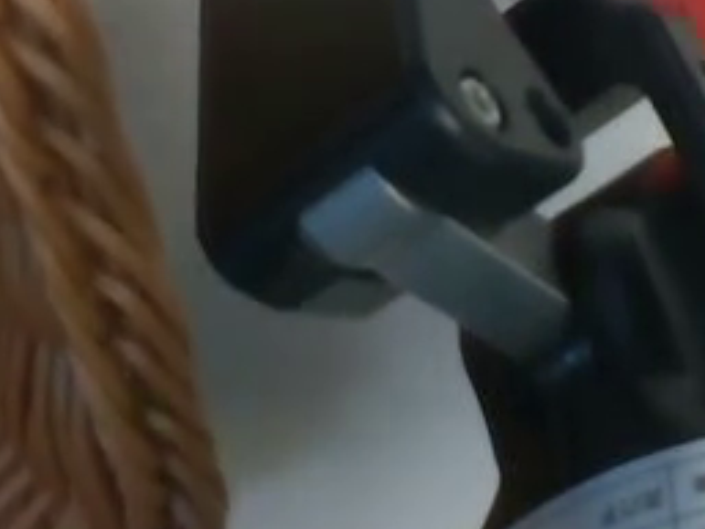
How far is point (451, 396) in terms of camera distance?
325mm

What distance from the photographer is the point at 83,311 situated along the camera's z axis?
0.21 m

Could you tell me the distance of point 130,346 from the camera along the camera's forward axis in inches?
8.65

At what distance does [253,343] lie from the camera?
0.30 metres

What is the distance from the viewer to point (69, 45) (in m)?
0.19

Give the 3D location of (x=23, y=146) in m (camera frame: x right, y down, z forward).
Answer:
(-0.038, -0.014, 0.199)

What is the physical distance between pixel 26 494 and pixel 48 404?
0.02 meters

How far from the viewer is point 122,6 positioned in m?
0.27

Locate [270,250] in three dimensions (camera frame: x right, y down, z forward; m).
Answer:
(-0.007, -0.001, 0.143)

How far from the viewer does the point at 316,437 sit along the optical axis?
1.044 ft

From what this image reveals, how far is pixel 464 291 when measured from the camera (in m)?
0.14

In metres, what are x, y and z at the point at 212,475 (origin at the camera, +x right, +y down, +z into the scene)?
(-0.019, 0.029, 0.235)

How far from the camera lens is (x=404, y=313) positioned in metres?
0.31
